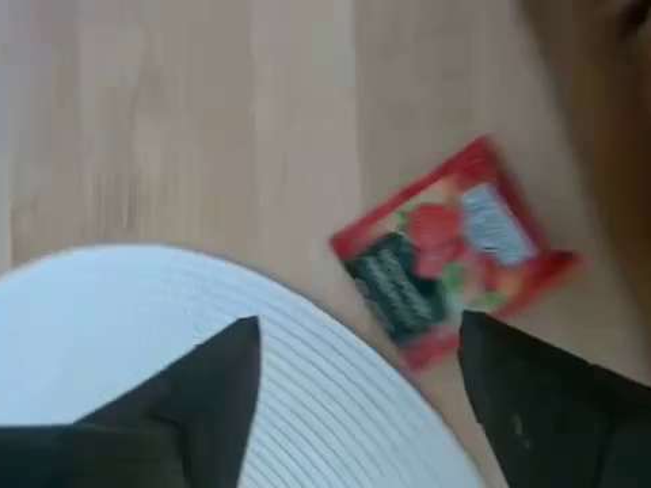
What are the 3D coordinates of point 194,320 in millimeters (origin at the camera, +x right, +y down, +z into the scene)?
(-61, 36, 202)

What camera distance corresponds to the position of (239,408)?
0.08 meters

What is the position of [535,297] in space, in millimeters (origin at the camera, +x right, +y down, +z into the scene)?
(81, 21, 172)

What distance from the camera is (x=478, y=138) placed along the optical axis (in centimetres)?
17.9

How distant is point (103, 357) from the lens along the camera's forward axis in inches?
8.34

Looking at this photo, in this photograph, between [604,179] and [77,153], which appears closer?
[604,179]

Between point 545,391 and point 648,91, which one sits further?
point 648,91

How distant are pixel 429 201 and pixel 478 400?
3.98 inches

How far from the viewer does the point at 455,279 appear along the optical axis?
178 mm

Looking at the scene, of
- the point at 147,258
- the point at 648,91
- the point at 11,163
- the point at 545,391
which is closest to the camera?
the point at 545,391

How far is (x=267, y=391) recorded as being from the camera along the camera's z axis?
193 mm

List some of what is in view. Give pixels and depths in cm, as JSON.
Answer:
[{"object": "red sachet", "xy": [455, 266], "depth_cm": 17.8}]

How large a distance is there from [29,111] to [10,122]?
0.044ft

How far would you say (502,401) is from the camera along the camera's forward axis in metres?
0.09

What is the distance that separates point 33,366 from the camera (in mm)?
220

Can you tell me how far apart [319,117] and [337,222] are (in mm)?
48

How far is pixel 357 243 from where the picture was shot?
0.19m

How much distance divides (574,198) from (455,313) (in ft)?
0.21
